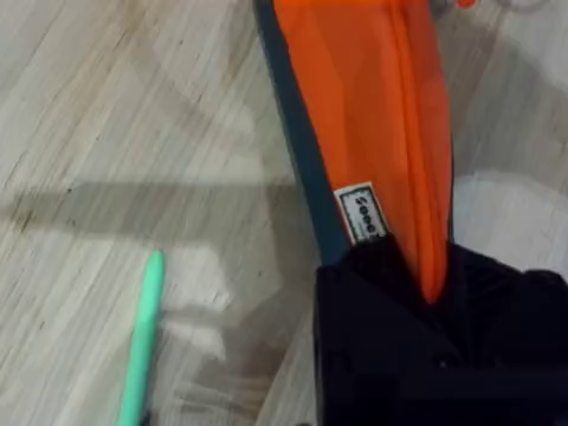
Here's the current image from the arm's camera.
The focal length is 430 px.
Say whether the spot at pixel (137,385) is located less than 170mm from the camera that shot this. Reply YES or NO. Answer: NO.
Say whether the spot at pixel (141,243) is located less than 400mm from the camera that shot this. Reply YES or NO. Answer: YES.
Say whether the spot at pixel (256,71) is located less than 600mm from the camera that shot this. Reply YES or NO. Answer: YES.
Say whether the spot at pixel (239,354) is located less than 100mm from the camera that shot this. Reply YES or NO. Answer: NO.
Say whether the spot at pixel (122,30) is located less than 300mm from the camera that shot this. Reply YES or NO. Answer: YES.
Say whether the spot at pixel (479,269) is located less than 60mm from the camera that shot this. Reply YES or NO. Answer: NO.
